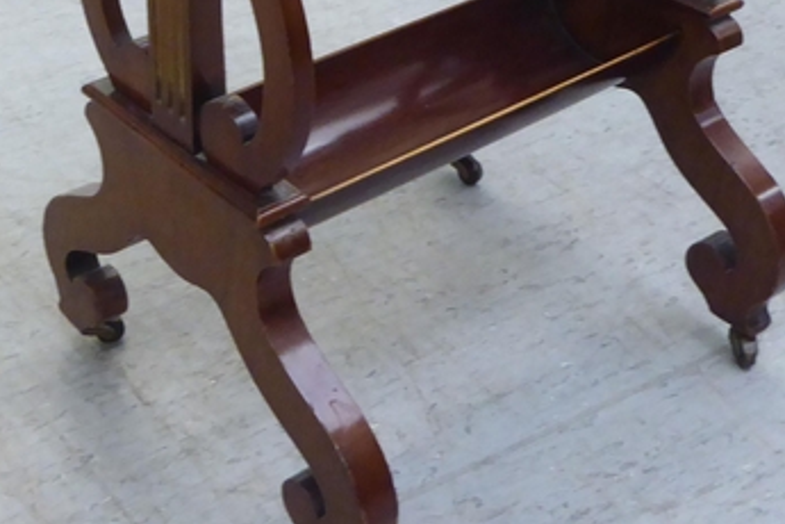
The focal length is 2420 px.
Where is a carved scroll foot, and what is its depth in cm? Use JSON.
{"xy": [724, 187], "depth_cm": 184.8}
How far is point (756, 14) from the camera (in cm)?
239.7
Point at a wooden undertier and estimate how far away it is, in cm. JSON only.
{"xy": [449, 92], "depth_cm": 179.7}
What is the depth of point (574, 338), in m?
1.919
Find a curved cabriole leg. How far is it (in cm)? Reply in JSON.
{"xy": [315, 427], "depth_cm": 162.0}
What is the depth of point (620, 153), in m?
2.152
